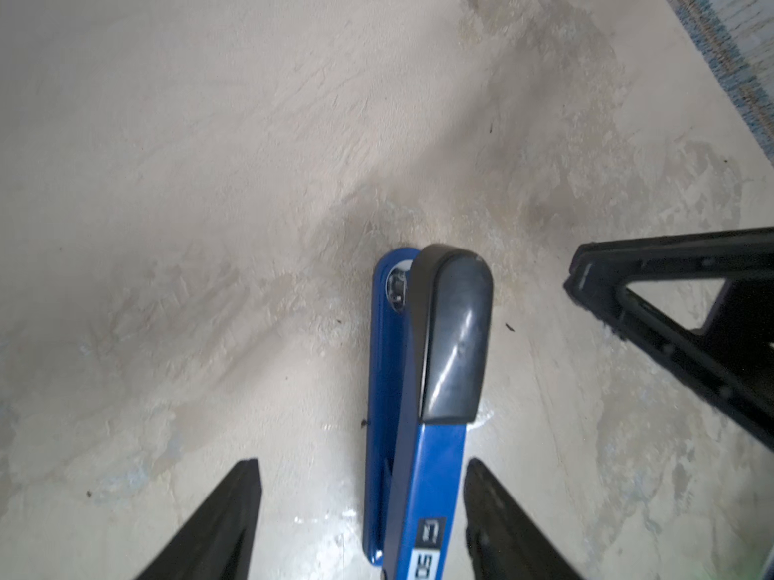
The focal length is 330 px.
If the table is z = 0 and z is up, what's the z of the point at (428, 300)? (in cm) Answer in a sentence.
It's 6.4 cm up.
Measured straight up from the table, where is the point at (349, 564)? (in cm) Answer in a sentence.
Its height is 0.0 cm.
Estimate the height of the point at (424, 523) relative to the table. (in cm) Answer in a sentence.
It's 5.0 cm up.
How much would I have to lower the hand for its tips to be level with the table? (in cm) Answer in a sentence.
The tips are 8.3 cm up.
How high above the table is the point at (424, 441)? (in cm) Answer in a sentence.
It's 5.9 cm up.
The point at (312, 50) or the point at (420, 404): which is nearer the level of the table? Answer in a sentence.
It's the point at (312, 50).
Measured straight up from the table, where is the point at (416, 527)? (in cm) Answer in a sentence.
Its height is 4.9 cm.
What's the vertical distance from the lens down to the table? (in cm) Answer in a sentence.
It's 17.7 cm up.
